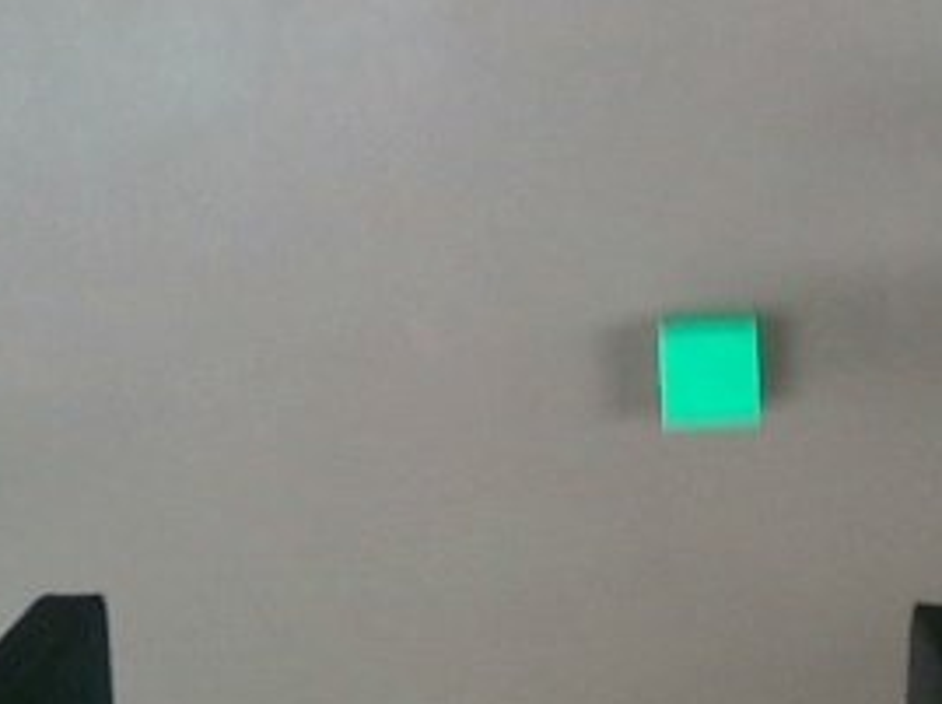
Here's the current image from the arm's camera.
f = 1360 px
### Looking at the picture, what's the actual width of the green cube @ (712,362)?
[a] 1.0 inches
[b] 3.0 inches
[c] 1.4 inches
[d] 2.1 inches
c

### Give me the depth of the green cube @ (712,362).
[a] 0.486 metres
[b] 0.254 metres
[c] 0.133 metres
a

